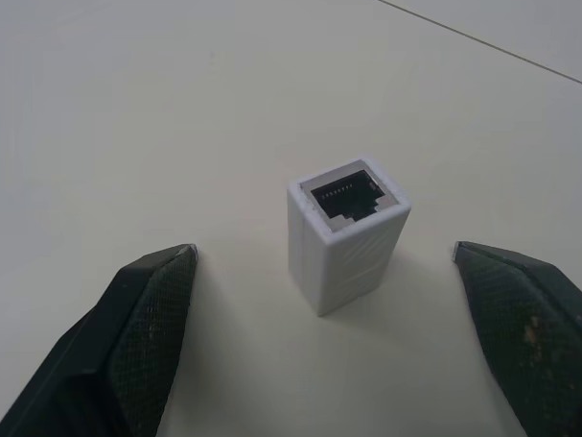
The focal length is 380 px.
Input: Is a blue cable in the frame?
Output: no
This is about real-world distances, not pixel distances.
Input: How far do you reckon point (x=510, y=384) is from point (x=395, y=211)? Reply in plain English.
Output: The vector from point (x=510, y=384) to point (x=395, y=211) has a length of 4.1 cm.
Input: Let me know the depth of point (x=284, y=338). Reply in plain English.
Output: Seen from the camera, point (x=284, y=338) lies at a depth of 9.0 cm.
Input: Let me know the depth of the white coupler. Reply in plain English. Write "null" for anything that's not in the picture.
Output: The white coupler lies at roughly 7.2 cm from the camera.
